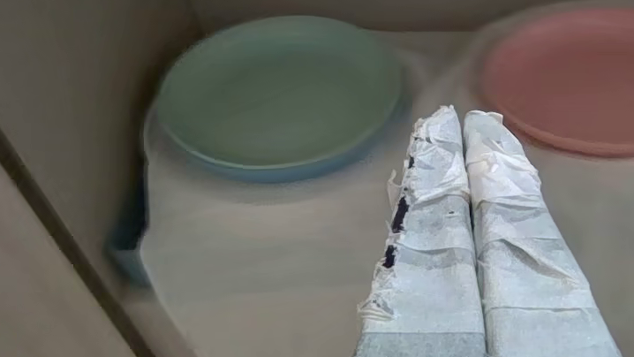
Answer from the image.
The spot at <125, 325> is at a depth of 463 millimeters.
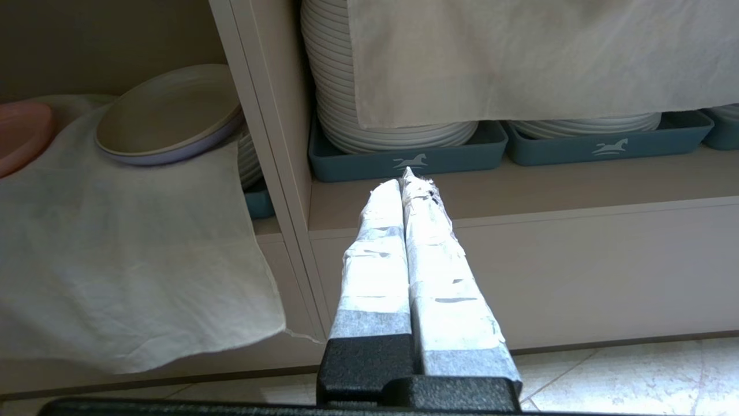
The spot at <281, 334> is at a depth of 572 millimeters.
